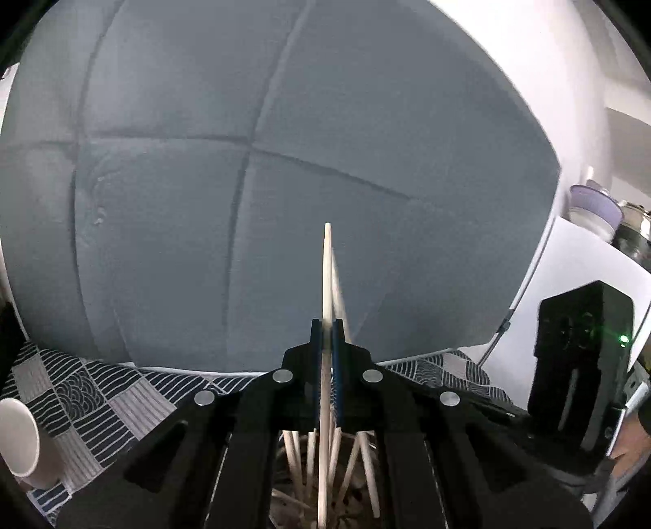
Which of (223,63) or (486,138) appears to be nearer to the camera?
(223,63)

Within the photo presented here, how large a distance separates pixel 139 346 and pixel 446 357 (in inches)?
24.96

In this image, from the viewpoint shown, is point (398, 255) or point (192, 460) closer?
point (192, 460)

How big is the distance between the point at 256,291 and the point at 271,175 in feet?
0.438

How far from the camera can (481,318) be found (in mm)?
560

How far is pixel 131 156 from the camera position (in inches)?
6.65

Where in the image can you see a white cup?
[18, 444]

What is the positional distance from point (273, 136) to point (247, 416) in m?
0.228

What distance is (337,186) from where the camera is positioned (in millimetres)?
260

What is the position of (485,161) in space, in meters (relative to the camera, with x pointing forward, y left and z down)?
(0.325, -0.265, -0.171)

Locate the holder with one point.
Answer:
[326,488]

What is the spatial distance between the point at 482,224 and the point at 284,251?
0.356 metres

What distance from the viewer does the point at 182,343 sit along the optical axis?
28.4 centimetres

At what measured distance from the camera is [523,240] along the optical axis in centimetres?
49.1

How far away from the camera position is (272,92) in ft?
0.631

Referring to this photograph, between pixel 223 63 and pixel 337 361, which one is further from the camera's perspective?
pixel 223 63

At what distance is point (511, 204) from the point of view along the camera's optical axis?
0.404 metres

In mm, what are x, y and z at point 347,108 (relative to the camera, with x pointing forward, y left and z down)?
(224, -24, -162)

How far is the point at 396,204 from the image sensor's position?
299 millimetres
